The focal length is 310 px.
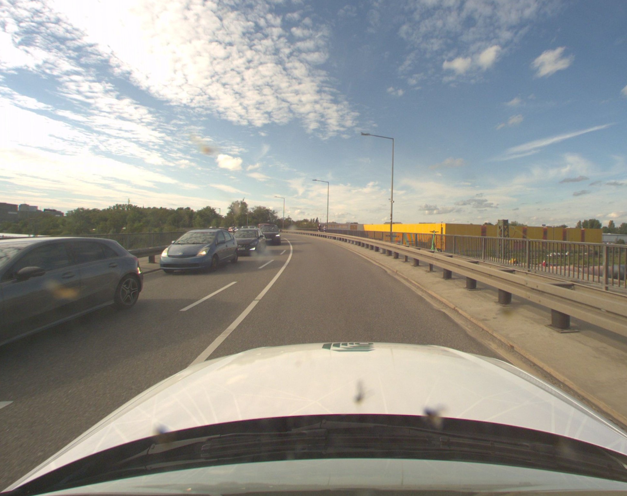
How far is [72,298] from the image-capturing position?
520 centimetres

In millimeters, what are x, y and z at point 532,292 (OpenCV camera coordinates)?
(2968, 599, 4014)

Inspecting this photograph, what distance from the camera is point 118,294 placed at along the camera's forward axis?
6.30 meters

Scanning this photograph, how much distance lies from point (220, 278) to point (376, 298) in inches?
208

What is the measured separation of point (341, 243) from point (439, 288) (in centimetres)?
1904

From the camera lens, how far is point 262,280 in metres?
9.08

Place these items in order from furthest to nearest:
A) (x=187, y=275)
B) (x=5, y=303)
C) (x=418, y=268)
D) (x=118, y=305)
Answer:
(x=187, y=275), (x=418, y=268), (x=118, y=305), (x=5, y=303)

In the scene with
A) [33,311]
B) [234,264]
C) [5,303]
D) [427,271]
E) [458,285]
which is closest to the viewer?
[5,303]

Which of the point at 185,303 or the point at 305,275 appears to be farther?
the point at 305,275

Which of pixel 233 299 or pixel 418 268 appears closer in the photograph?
pixel 233 299

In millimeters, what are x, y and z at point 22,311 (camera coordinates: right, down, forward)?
(-3727, 788, 4517)

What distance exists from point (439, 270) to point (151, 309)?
739 centimetres

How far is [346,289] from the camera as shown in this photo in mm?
7524

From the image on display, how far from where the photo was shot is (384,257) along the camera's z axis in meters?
13.7

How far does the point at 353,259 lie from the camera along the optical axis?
14115 mm

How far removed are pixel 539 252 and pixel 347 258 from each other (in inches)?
318

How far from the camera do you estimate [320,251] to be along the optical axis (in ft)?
61.5

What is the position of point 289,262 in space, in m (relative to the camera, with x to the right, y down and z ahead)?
(-0.99, 0.58, 13.70)

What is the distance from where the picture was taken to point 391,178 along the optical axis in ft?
79.6

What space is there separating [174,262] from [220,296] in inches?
175

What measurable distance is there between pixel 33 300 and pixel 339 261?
9.98 meters

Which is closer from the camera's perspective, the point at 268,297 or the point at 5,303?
the point at 5,303

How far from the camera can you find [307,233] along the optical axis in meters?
51.3
